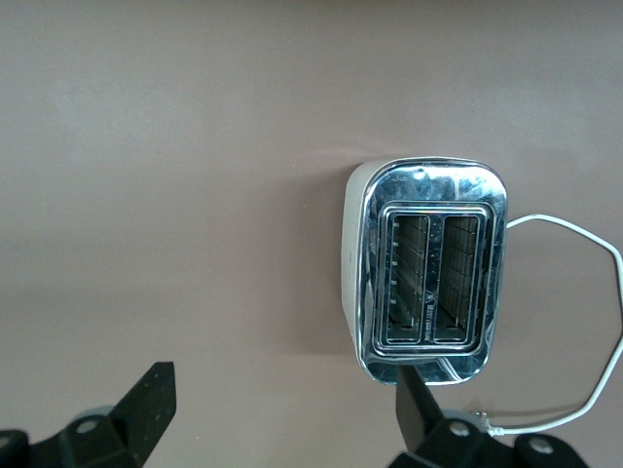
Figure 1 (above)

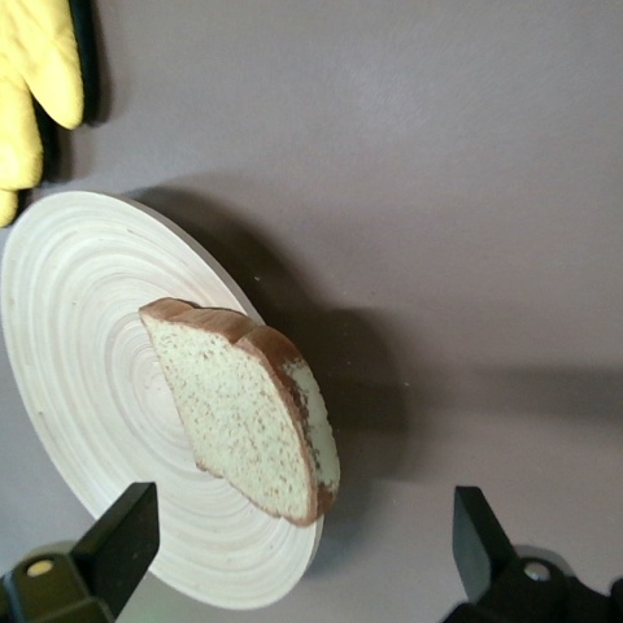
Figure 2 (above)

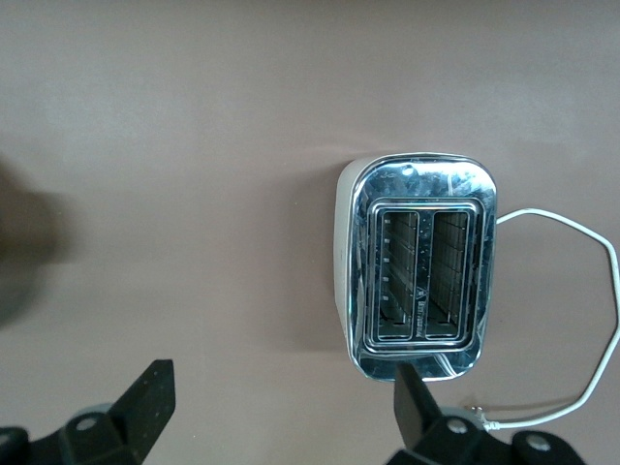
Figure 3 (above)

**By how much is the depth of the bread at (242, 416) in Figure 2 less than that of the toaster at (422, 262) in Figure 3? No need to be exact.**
6 inches

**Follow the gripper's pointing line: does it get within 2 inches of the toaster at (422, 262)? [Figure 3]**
no

